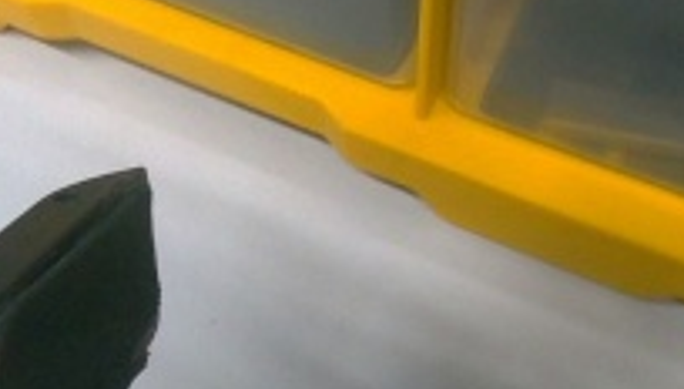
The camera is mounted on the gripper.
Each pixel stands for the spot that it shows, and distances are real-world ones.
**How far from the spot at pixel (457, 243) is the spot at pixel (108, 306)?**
10.6cm

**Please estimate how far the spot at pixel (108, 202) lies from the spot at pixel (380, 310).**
9.3cm

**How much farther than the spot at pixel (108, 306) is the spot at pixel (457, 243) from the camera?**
9.2cm

